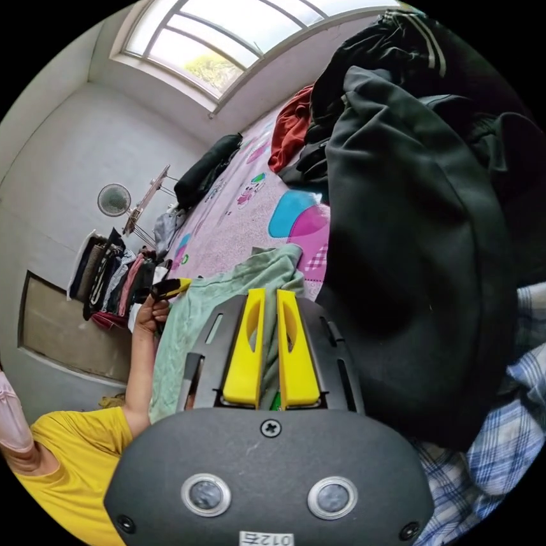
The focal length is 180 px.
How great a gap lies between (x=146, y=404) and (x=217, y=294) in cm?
40.9

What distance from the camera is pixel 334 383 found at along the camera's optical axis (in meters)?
0.060

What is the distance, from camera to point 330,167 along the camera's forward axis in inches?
8.01

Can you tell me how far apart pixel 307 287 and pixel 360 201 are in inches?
5.28

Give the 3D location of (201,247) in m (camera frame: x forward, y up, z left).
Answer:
(0.646, 0.099, 0.267)

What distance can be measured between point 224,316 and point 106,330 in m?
2.825

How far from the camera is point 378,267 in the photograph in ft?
0.485

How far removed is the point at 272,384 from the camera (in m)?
0.205

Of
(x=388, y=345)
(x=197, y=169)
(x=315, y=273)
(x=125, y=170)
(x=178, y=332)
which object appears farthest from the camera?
(x=125, y=170)

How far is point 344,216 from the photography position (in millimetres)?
167

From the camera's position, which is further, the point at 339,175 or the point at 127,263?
the point at 127,263

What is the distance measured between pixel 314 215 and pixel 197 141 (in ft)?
10.053

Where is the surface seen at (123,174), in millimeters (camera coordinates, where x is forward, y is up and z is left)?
(1693, 1377, 1946)

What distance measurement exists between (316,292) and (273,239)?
0.553 feet

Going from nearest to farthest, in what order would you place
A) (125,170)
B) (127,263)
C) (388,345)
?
(388,345) → (127,263) → (125,170)

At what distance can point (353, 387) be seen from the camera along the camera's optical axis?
5.9 centimetres

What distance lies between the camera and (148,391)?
37.7 cm

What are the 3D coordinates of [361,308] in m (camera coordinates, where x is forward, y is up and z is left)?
(0.171, -0.034, -0.092)

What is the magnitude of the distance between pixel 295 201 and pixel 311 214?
0.078 meters

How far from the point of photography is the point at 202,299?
416mm

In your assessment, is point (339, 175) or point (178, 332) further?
point (178, 332)

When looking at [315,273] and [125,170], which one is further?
[125,170]

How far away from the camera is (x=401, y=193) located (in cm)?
14.7
